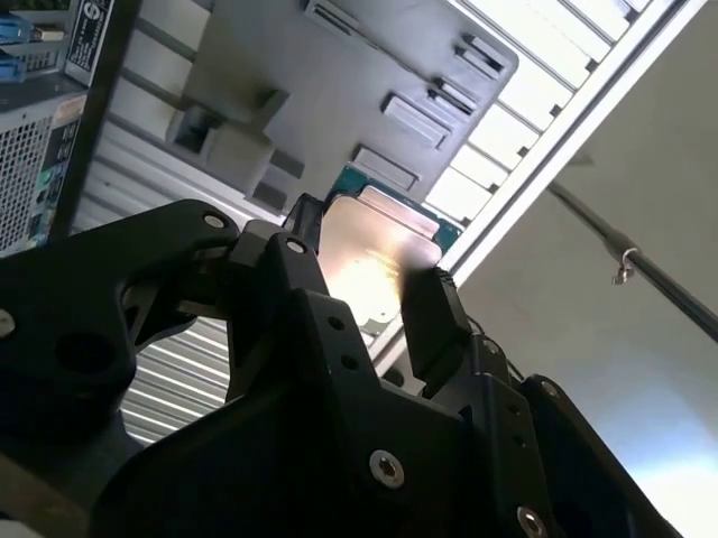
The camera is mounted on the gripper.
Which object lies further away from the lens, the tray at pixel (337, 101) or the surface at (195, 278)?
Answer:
I'd go with the tray at pixel (337, 101).
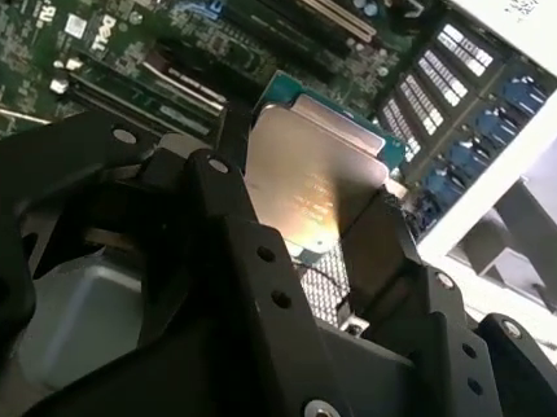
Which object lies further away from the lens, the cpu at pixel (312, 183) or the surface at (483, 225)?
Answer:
I'd go with the surface at (483, 225).
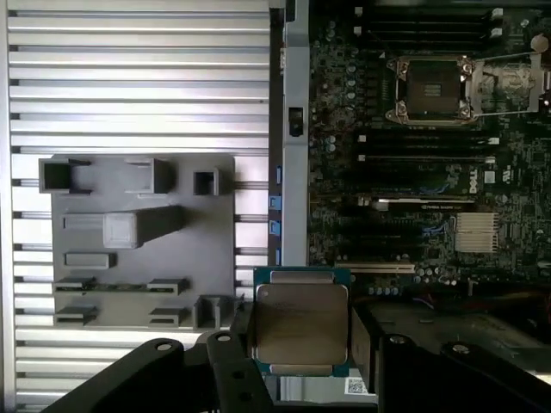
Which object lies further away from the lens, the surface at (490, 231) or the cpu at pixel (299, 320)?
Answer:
I'd go with the surface at (490, 231).
